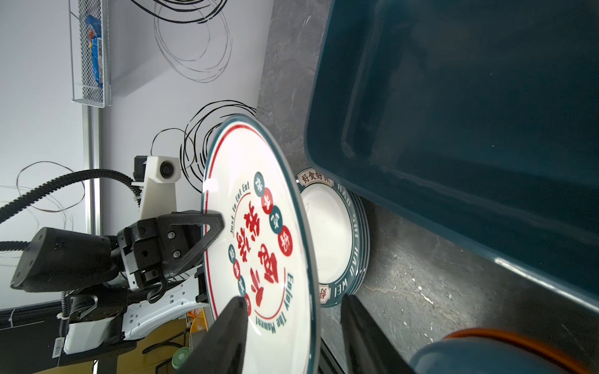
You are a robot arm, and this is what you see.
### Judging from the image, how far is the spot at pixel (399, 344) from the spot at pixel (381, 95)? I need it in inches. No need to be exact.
11 inches

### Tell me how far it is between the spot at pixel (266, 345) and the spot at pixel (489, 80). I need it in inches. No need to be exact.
11 inches

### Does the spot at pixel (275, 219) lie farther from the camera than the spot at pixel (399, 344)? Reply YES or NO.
NO

